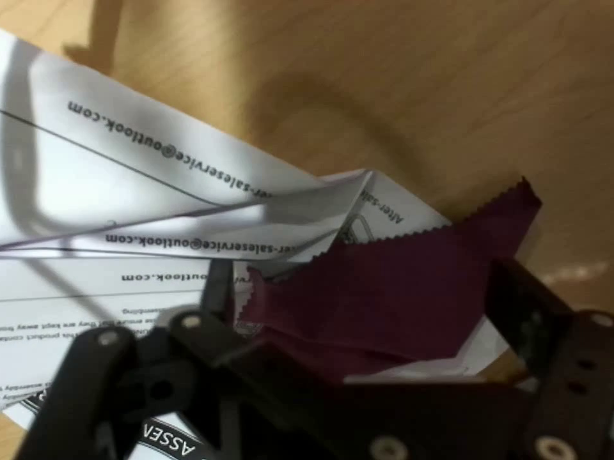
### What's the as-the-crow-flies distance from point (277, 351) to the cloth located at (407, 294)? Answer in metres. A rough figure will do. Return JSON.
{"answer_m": 0.13}

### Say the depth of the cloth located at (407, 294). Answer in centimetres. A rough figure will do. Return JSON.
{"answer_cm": 22}

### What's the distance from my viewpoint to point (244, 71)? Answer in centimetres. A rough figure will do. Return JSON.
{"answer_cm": 18}

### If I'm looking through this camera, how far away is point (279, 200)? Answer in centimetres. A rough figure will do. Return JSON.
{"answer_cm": 20}

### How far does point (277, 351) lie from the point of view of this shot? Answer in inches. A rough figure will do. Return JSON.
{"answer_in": 4}

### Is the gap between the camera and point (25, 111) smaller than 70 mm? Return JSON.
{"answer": false}

